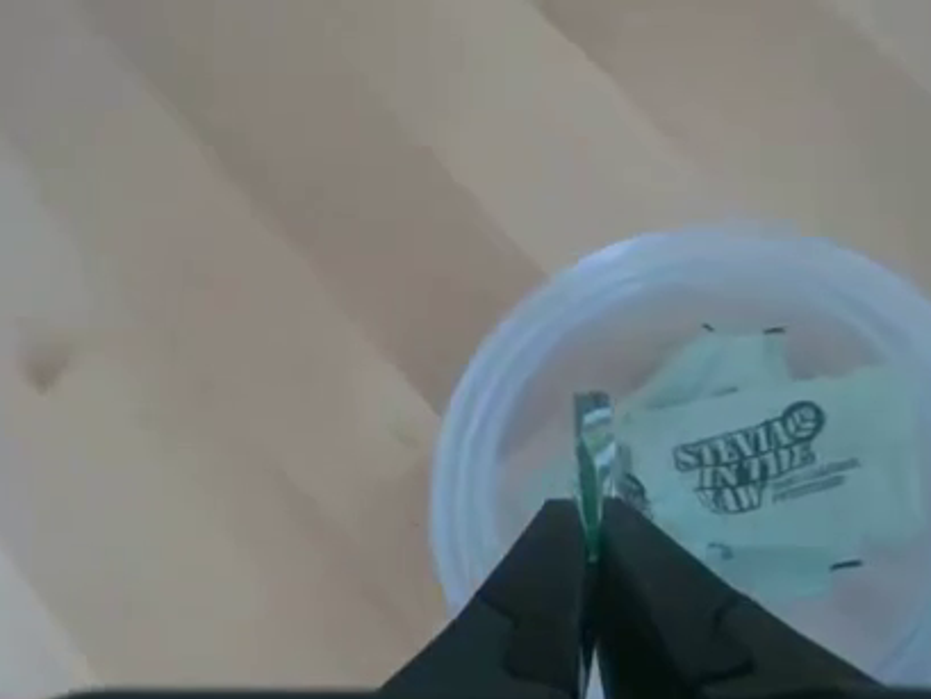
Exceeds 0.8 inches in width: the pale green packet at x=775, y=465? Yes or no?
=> yes
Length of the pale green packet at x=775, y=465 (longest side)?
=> 2.0 inches
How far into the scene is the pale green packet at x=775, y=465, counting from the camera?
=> 5.7 inches
